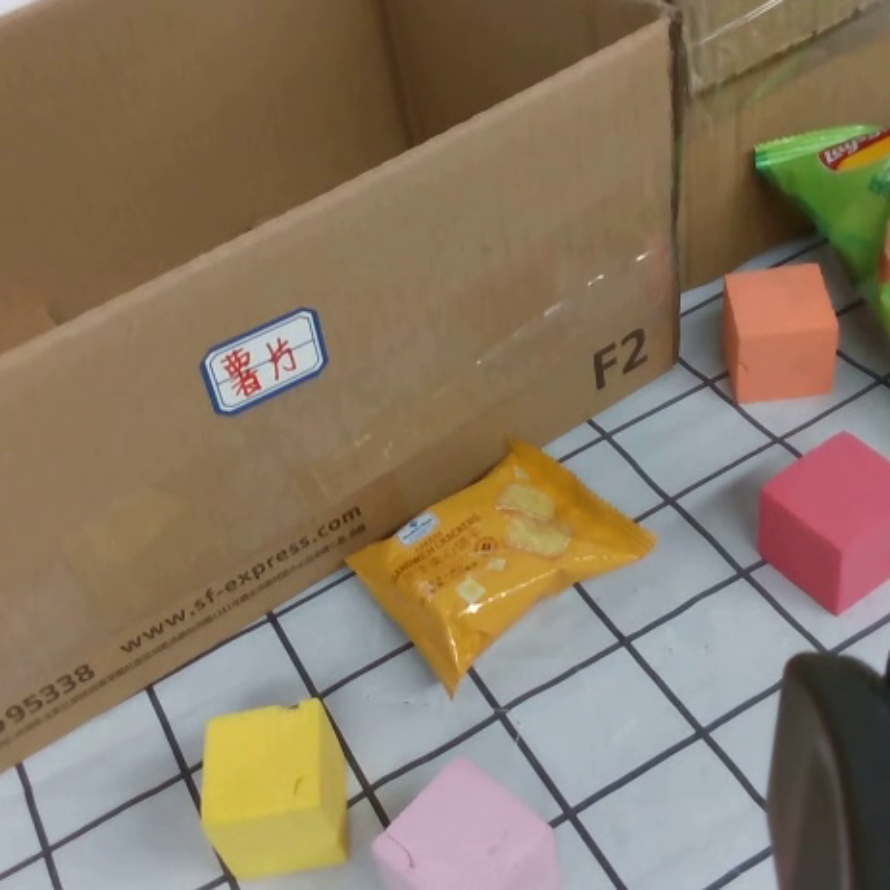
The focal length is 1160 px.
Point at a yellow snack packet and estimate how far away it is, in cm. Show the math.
Pixel: (525, 533)
Endpoints: (400, 626), (589, 491)
Size in pixels = sqrt((589 - 400)^2 + (626 - 491)^2) = 232 px
True size ≈ 7.9 cm
Depth = focal length * true size / size in pixels = 1160 * 7.9 / 232 = 39.5 cm
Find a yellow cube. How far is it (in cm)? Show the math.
Pixel: (273, 760)
Endpoints: (203, 804), (347, 778)
Size in pixels = sqrt((347 - 203)^2 + (804 - 778)^2) = 146 px
True size ≈ 4.5 cm
Depth = focal length * true size / size in pixels = 1160 * 4.5 / 146 = 35.8 cm
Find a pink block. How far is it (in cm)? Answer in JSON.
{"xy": [842, 516], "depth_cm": 35.3}
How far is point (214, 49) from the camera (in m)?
0.490
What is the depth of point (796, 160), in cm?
44.4
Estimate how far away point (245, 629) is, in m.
0.408
